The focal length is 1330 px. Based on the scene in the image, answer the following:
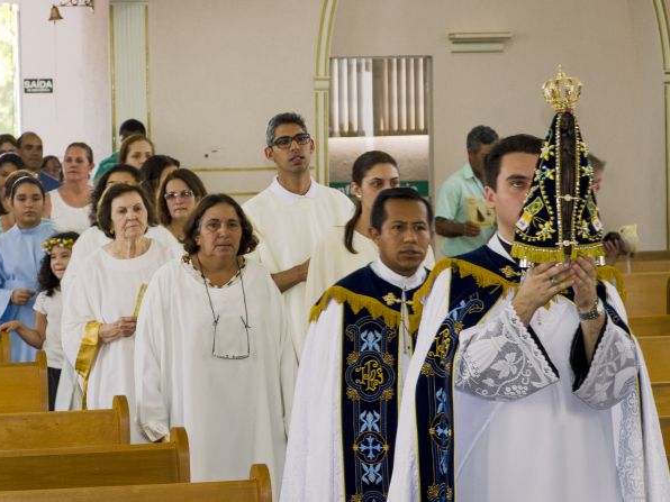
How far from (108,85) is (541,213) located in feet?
30.5

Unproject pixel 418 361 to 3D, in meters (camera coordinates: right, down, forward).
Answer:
(0.23, 0.30, 3.62)

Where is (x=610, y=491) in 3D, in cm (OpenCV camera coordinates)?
(73, 64, 352)

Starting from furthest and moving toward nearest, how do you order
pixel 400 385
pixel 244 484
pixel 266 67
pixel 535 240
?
pixel 266 67 → pixel 400 385 → pixel 244 484 → pixel 535 240

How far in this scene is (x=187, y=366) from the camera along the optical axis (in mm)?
5980

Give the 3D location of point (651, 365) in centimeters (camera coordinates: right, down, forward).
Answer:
(156, 57, 657)

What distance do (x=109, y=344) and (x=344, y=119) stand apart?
7411mm

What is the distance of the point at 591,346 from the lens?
3.35m

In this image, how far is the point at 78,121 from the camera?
17.9 m

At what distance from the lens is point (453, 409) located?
3512 mm

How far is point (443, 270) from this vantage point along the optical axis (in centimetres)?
363

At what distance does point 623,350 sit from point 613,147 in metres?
10.8

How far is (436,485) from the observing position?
140 inches

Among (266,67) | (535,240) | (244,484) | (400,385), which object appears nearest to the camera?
(535,240)

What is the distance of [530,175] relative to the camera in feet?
11.7

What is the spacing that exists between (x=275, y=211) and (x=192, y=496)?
124 inches

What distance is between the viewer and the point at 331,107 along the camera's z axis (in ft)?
44.9

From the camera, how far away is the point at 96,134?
12812 millimetres

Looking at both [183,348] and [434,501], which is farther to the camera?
[183,348]

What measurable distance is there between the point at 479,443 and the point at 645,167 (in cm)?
1061

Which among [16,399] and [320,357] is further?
[16,399]

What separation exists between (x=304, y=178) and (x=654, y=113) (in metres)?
7.37

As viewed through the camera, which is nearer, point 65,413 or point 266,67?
point 65,413
